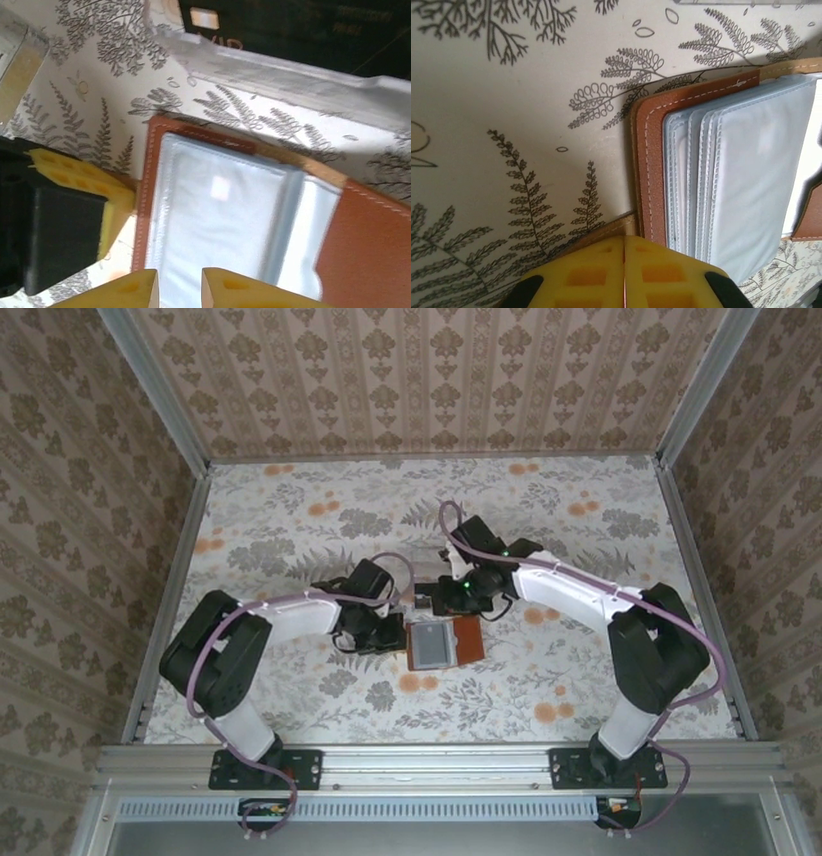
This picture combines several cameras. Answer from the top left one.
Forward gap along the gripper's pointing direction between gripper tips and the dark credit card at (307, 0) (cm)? ~4.3cm
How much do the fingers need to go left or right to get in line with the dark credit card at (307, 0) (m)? right: 0.039m
